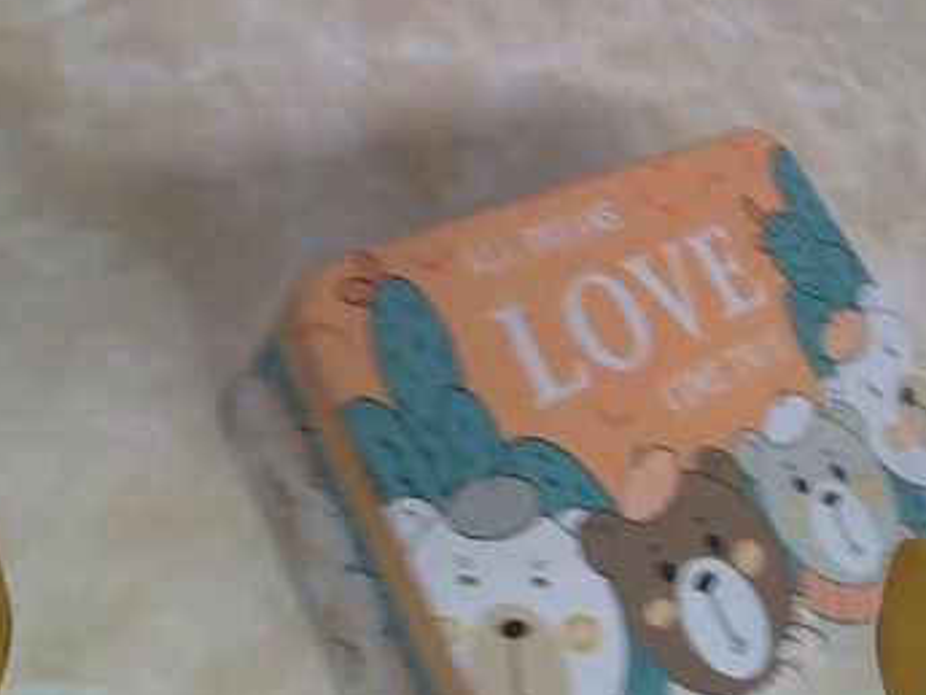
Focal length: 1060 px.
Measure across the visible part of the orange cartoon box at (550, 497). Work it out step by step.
Physical size ≈ 18.4 cm
Endpoints: (325, 638), (882, 291)
Size in the image = √((882 − 325)² + (638 − 291)²) = 656 px
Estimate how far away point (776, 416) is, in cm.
27.1
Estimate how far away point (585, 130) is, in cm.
39.6
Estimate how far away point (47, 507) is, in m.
0.259
